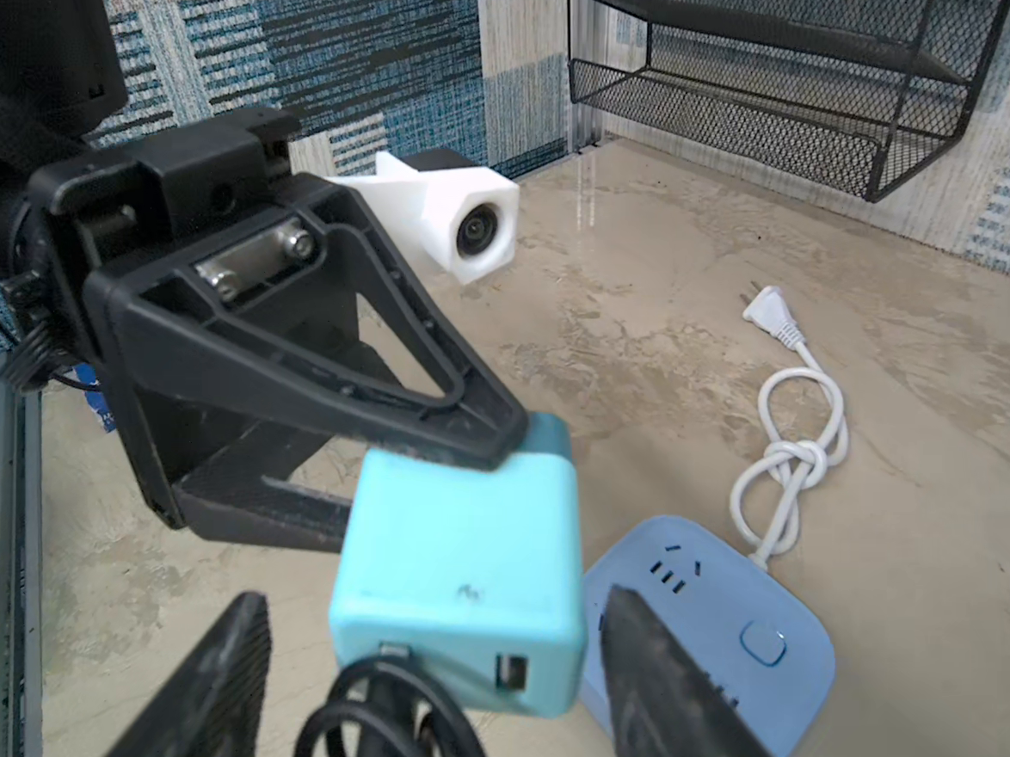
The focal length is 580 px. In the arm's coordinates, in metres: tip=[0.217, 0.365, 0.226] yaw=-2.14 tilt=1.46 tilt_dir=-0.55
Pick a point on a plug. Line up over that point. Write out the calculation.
Plug: at (460, 560)
Spot straight below the gripper: (430, 632)
Error right in the picture ≈ 0.006 m
Error up in the picture ≈ 0.005 m
Picture right, in the arm's axes = (cos(yaw), sin(yaw)) = (cos(-2.14), sin(-2.14)) = (-0.539, -0.842)
Picture up, in the arm's axes = (-sin(yaw), cos(yaw)) = (0.842, -0.539)
Move = error right × picture right + error up × picture up = 0.006 × (-0.539, -0.842) + 0.005 × (0.842, -0.539) = (0.001, -0.008) m
Goal = tip + move = (0.217, 0.365) + (0.001, -0.008) = (0.218, 0.357) m
Length of the move = √(0.001² + (-0.008)²) = 0.008 m
Lined up before moving (within 0.02 m)? 0.008 < 0.02, so yes
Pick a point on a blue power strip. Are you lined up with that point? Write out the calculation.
Blue power strip: at (719, 639)
Spot straight below the gripper: (430, 632)
Error right in the picture ≈ 0.106 m
Error up in the picture ≈ 0.085 m
Picture right, in the arm's axes = (cos(yaw), sin(yaw)) = (cos(-2.14), sin(-2.14)) = (-0.539, -0.842)
Picture up, in the arm's axes = (-sin(yaw), cos(yaw)) = (0.842, -0.539)
Move = error right × picture right + error up × picture up = 0.106 × (-0.539, -0.842) + 0.085 × (0.842, -0.539) = (0.014, -0.135) m
Goal = tip + move = (0.217, 0.365) + (0.014, -0.135) = (0.231, 0.230) m
Length of the move = √(0.014² + (-0.135)²) = 0.136 m
Lined up (within 0.02 m)? 0.136 ≥ 0.02, so no
